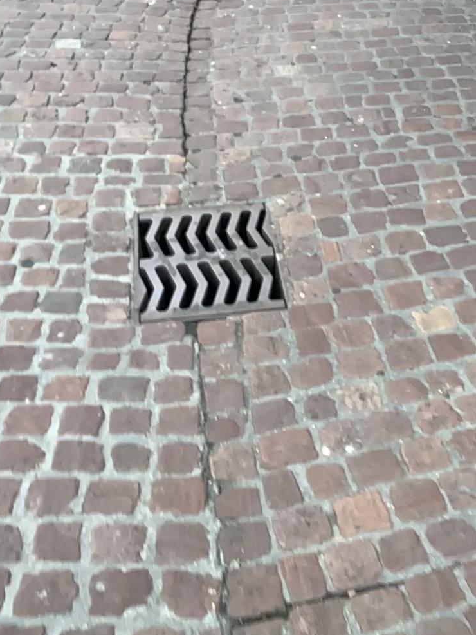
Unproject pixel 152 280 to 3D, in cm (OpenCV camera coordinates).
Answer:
(-22, -9, 262)

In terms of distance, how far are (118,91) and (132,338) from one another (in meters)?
1.34

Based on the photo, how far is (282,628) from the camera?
1.76 meters

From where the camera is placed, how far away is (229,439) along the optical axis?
213 cm

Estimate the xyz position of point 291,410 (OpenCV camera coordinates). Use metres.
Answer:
(0.11, 0.19, 2.19)

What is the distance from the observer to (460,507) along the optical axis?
1.93 metres

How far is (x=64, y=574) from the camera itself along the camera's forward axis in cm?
186

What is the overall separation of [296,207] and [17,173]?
0.83 m

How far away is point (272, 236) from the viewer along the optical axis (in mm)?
2762

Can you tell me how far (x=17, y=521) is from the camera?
1.95 meters

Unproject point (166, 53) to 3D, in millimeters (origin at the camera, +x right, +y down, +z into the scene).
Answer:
(-265, -968, 3735)

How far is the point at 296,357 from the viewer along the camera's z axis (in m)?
2.34

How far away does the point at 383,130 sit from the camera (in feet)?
10.4

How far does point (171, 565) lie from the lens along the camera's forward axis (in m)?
1.88
